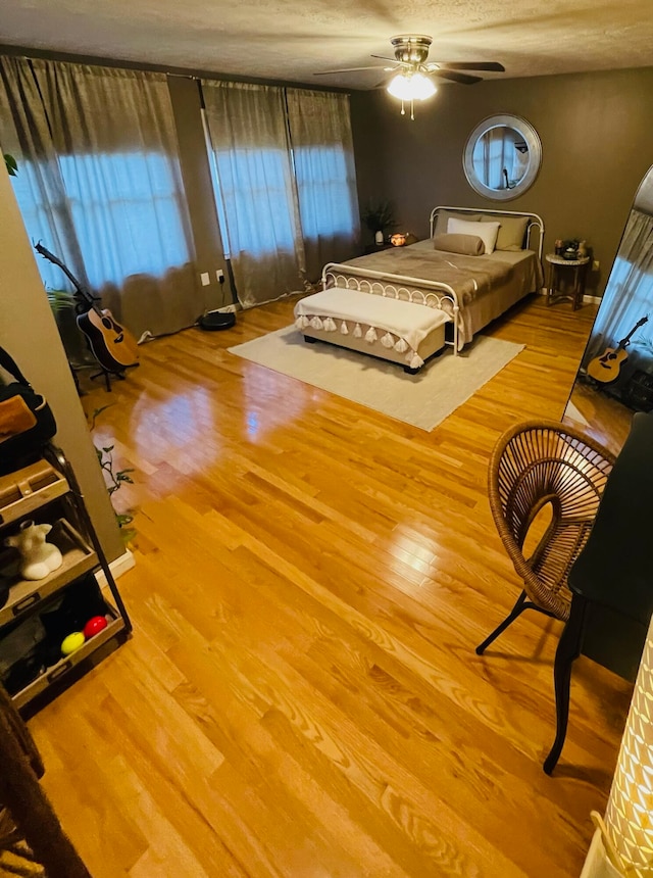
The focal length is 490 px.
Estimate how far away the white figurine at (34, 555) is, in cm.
147.9
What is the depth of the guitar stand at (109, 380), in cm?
399.6
